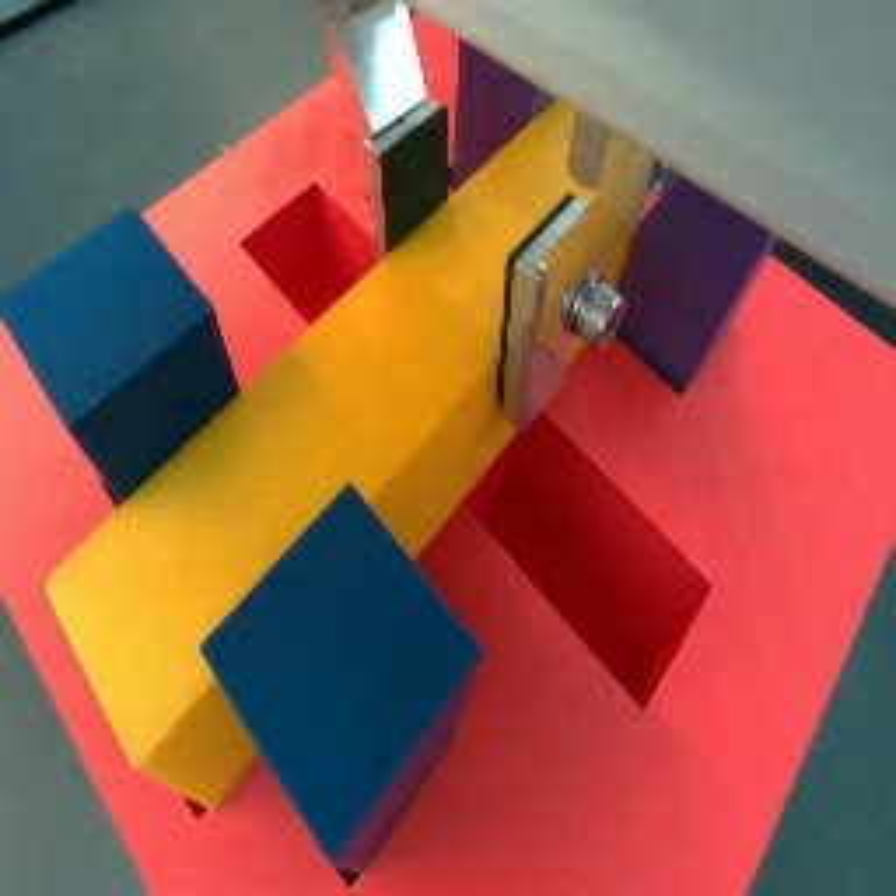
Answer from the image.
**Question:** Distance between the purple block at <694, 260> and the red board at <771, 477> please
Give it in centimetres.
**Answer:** It's about 5.5 cm.

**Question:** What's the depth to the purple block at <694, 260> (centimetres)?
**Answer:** The depth is 14.3 cm.

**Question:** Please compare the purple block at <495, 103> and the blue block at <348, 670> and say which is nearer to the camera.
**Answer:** The blue block is nearer the lens.

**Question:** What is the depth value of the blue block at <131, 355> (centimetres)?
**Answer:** Roughly 9.9 cm.

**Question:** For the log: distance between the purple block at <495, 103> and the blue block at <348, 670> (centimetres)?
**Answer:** Looks like 13.9 cm.

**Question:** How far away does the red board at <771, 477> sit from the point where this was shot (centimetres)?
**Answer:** 15.8 cm.

